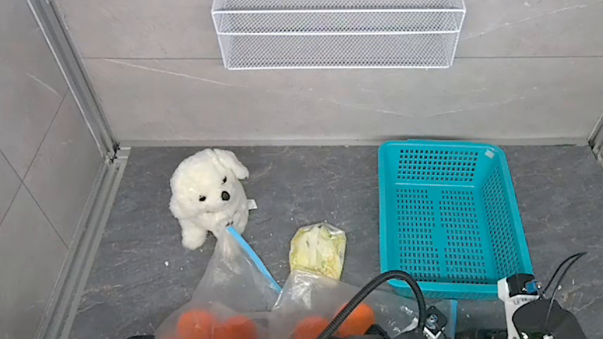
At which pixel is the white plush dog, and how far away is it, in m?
(209, 194), 0.916 m
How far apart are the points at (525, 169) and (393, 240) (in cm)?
37.9
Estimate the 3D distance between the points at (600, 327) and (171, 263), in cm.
82.0
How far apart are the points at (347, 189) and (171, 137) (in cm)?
45.9
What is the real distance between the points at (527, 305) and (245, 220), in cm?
60.4
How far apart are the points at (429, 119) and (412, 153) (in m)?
0.162
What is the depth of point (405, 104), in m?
1.188
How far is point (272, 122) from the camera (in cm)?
123.0
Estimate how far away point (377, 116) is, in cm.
120.9
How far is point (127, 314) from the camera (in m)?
0.960
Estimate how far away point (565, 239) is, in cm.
106.2
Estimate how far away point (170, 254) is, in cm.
103.9
